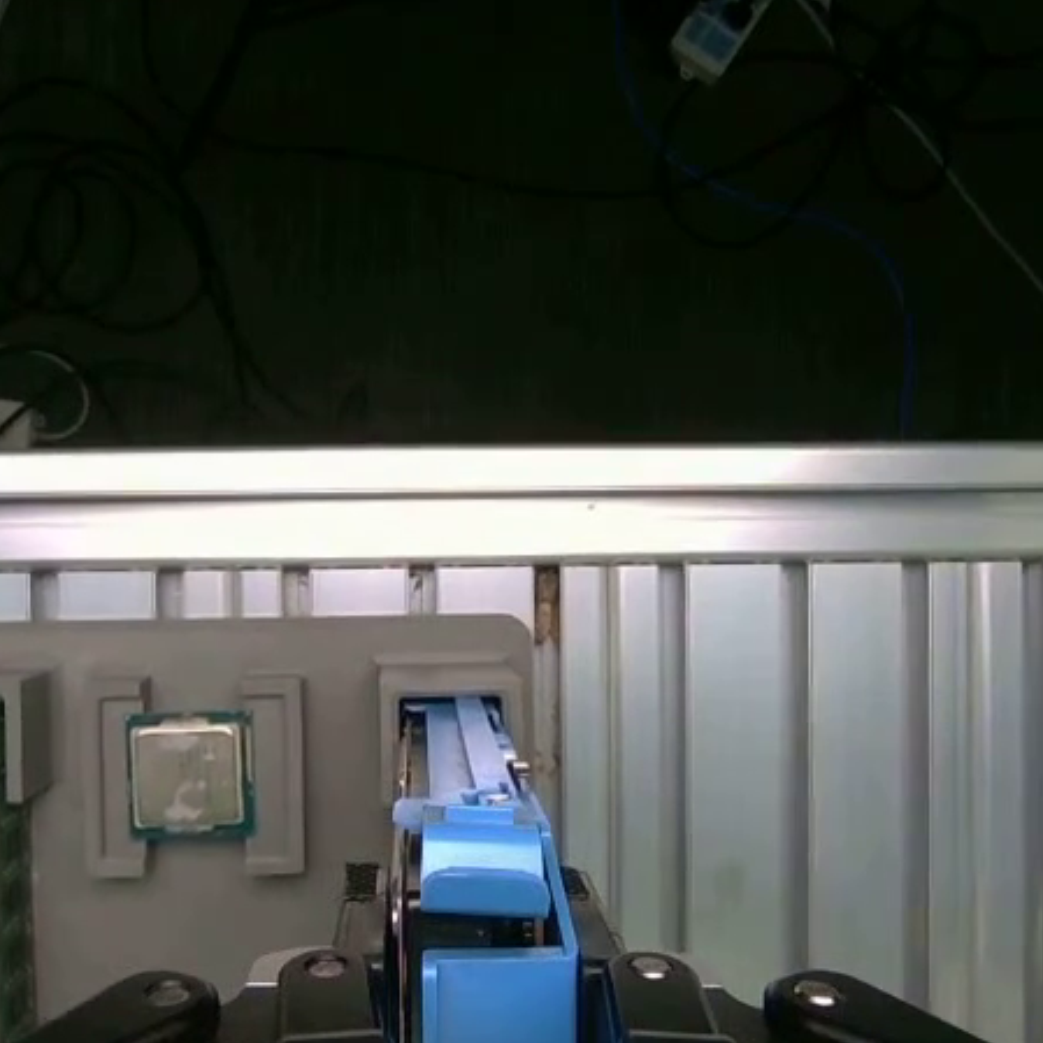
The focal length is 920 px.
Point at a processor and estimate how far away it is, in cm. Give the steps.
Position in the image: (189, 777)
Edges: (187, 715), (191, 836)
Span in pixels = √((191 - 187)² + (836 - 715)²) = 121 px
True span ≈ 3.6 cm
Distance = focal length × true span / span in pixels = 920 × 3.6 / 121 = 27.4 cm
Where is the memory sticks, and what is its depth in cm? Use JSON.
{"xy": [10, 862], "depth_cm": 26.8}
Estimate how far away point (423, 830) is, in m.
0.142
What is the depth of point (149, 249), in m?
1.130
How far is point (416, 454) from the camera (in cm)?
29.4
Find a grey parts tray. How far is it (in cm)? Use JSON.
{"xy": [337, 653], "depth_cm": 28.6}
